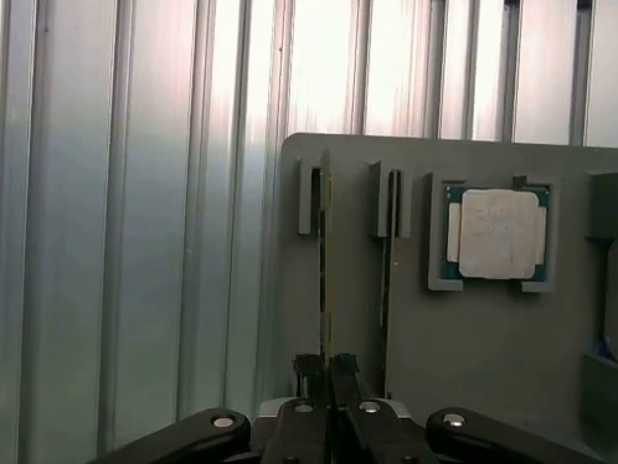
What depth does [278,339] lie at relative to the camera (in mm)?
249

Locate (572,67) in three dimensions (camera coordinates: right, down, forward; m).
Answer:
(0.141, -0.088, 0.259)

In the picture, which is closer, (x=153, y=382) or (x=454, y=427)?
(x=454, y=427)

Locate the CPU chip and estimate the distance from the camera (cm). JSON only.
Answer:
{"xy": [500, 233], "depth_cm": 23.8}

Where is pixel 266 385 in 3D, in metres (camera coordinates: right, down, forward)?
(-0.022, 0.079, 0.254)

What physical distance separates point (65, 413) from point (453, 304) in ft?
0.674

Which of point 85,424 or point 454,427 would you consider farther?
point 85,424

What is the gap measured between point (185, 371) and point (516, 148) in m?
0.206

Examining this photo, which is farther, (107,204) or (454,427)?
(107,204)

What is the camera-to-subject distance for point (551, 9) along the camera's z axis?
0.256 meters

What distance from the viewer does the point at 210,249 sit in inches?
9.85

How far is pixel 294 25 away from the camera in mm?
249

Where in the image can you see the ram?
[326, 264]

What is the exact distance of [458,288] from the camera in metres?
0.240

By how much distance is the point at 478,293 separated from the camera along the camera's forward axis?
0.822ft

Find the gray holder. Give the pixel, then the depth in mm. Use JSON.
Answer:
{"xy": [492, 350], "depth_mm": 252}

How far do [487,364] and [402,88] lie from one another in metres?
0.149

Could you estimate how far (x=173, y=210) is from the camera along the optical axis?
0.814 ft

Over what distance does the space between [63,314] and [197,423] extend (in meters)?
0.179

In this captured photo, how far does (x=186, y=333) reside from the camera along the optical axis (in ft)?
0.822
